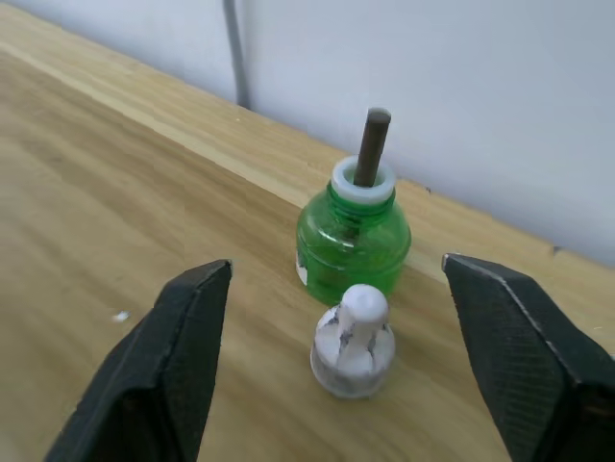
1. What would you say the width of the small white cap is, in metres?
~0.026 meters
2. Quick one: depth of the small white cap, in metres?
~0.113 meters
